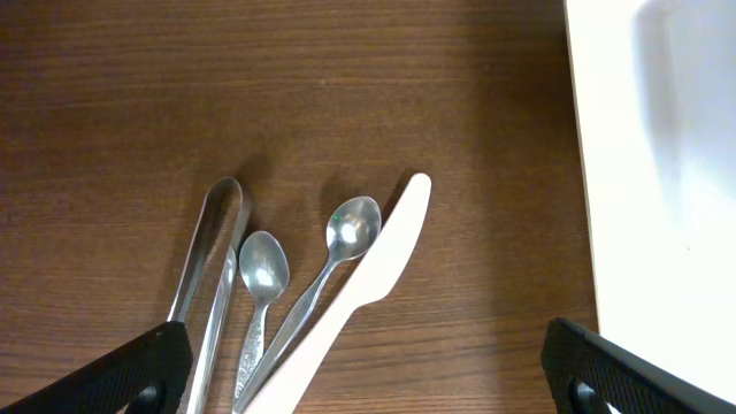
[INFO] fingertip distance (the white plastic knife): 11.3 cm
[INFO] the spoon at (265, 266) lateral side relative to the gripper: Left
[INFO] TCP advance needed to reach the spoon at (265, 266): 9.1 cm
